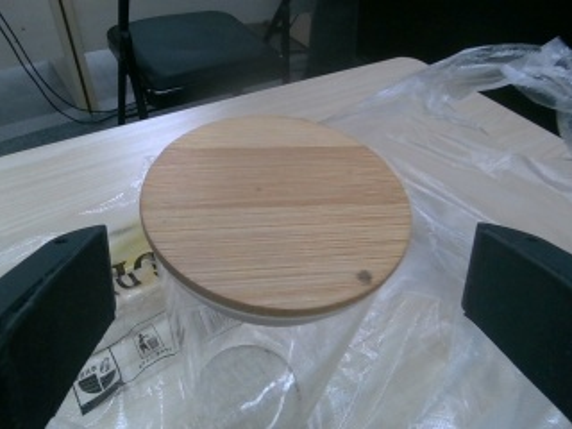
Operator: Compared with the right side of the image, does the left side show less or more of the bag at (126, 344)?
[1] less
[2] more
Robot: 2
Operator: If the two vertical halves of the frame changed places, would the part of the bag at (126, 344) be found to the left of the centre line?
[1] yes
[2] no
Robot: 2
